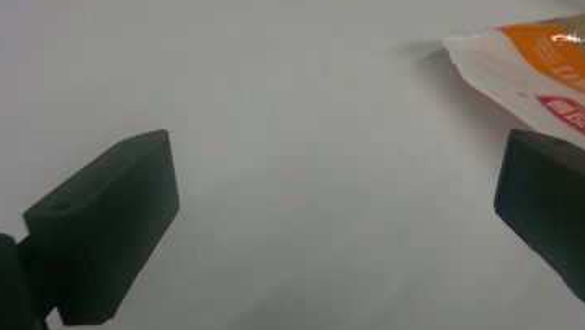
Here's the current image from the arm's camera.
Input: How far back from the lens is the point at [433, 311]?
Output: 0.122 m
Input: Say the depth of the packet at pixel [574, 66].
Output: 0.203 m
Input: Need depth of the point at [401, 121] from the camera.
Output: 0.187 m
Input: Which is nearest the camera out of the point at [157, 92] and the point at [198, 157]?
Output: The point at [198, 157]
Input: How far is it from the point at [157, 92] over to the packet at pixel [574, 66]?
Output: 0.244 m
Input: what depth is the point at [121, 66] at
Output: 0.206 m
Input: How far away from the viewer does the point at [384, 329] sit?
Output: 0.118 m
